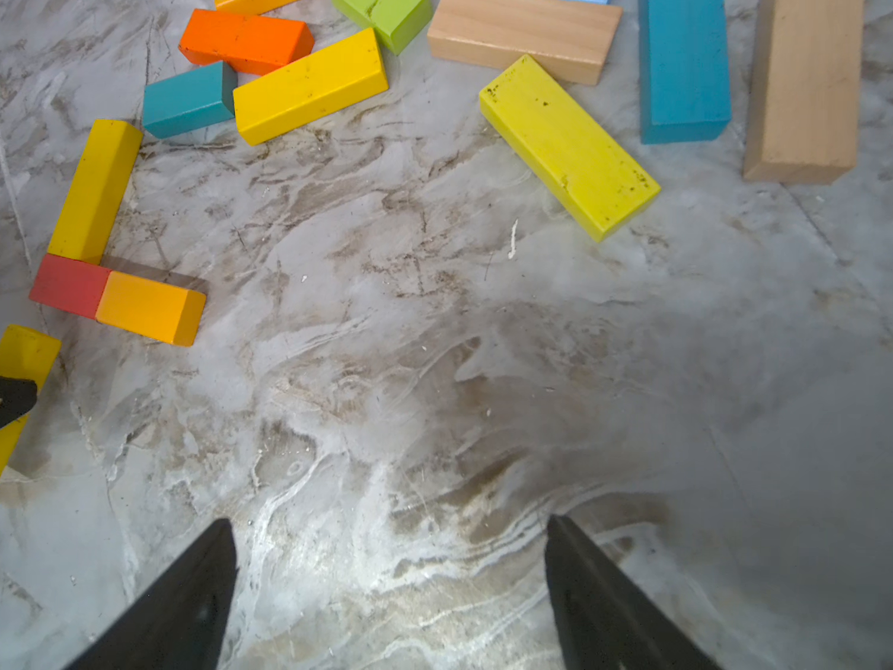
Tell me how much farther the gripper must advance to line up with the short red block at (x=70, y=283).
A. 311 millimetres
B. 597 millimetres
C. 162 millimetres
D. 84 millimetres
C.
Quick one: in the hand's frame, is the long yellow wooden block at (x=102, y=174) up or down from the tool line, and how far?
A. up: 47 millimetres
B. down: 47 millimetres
A.
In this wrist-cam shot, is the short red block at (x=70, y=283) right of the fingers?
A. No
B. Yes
A.
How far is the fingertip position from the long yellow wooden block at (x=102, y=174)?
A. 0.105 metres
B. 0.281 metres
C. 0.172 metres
B.
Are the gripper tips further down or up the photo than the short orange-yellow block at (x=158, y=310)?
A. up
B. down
B.
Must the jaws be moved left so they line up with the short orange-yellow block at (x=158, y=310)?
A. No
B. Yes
B.
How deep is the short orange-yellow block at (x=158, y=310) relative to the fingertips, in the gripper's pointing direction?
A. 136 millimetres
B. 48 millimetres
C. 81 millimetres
A.
